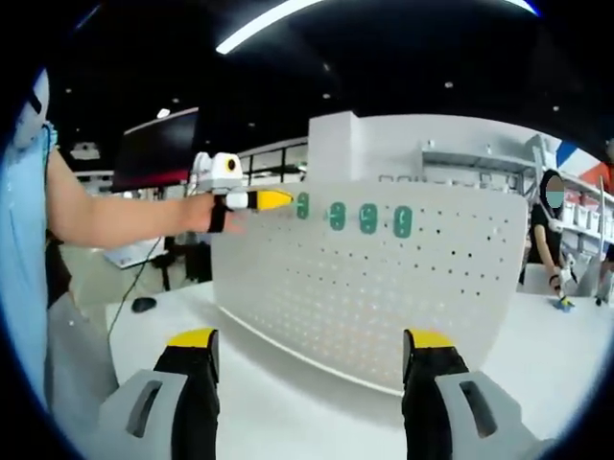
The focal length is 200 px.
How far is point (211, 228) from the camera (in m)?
0.35
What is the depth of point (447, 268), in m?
0.23
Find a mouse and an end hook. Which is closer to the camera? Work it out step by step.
Mouse: at (143, 303), depth ≈ 46.5 cm
End hook: at (301, 205), depth ≈ 36.0 cm
Comparison: 36.0 < 46.5
Closer: end hook
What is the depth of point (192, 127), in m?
0.66
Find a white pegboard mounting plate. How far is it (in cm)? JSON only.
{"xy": [384, 288], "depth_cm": 28.6}
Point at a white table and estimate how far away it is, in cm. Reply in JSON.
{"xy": [288, 402], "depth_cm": 26.7}
